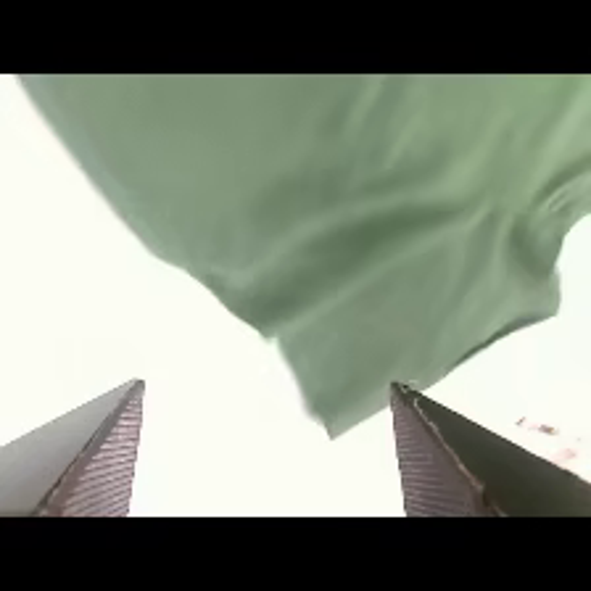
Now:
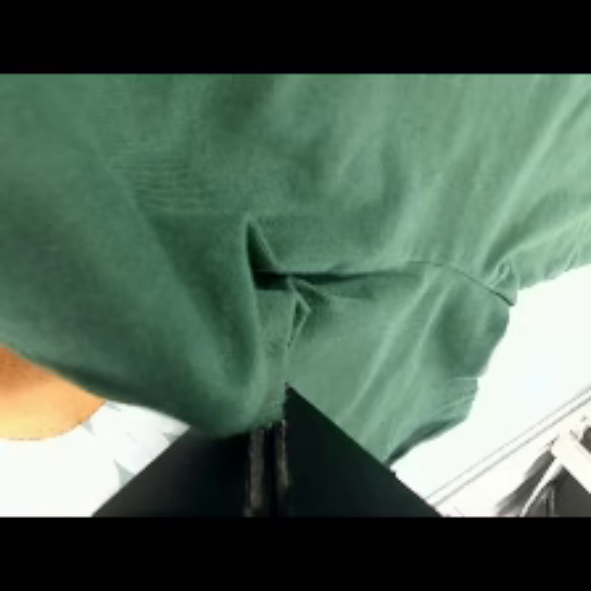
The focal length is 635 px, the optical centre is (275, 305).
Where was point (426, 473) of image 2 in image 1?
[537, 369]
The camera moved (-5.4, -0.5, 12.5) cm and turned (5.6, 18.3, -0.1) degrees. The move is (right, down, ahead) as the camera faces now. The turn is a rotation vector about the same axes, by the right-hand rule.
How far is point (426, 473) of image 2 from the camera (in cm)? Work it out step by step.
Same point in image 1: (537, 369)
Lens distortion: small
Without the rotation = (537, 369) rotated by (-5.6, -18.3, 0.1) degrees = (322, 426)
Shift in x = 322 - 426 = -104 px
Pixels from centre = 322 - 275 = 47 px
Depth = (focal length × move right - pixels from centre × move ahead) / shift = (635 × (-5.4) - 47 × 12.5) / (-104) = (-3429 - 587.5) / (-104) = -4016.5 / (-104) = 38.6 cm
